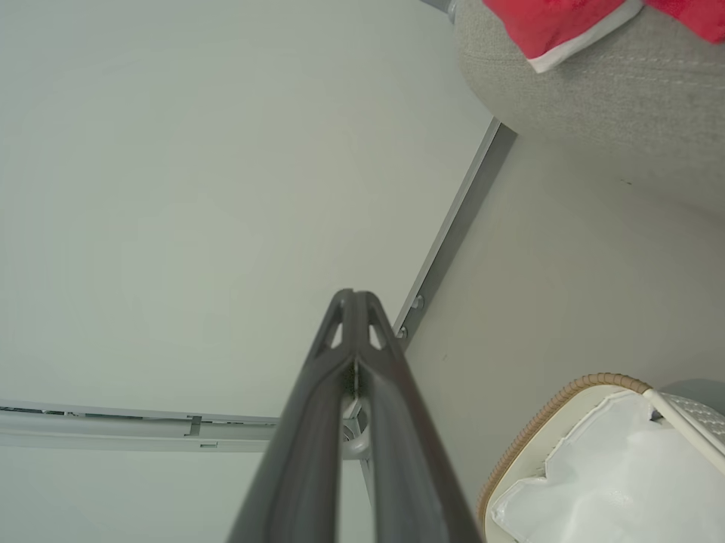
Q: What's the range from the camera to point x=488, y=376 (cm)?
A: Looks like 71.3 centimeters.
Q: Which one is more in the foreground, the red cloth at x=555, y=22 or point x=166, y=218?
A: Going with the red cloth at x=555, y=22.
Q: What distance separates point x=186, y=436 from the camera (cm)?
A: I'd say 85.4 centimeters.
